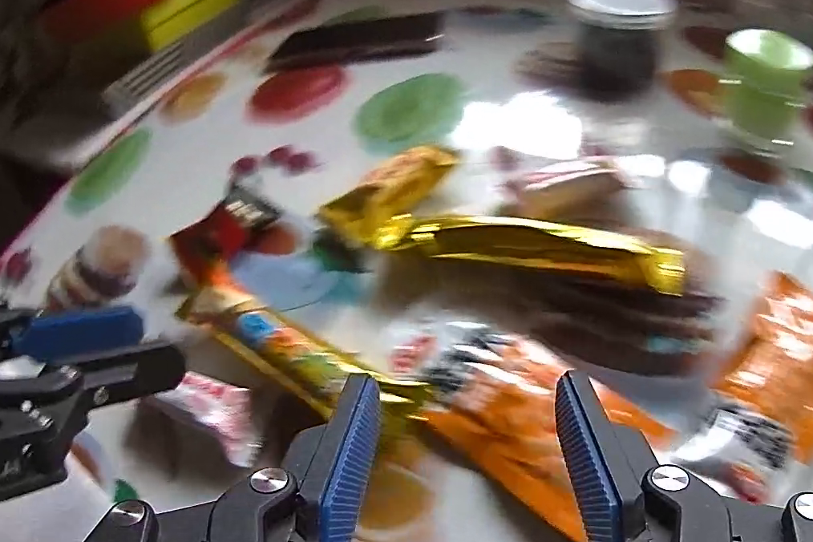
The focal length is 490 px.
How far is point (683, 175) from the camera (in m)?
0.26
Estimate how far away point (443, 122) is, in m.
0.31
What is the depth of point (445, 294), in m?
0.21
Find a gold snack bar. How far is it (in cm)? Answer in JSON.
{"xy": [623, 258], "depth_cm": 19.5}
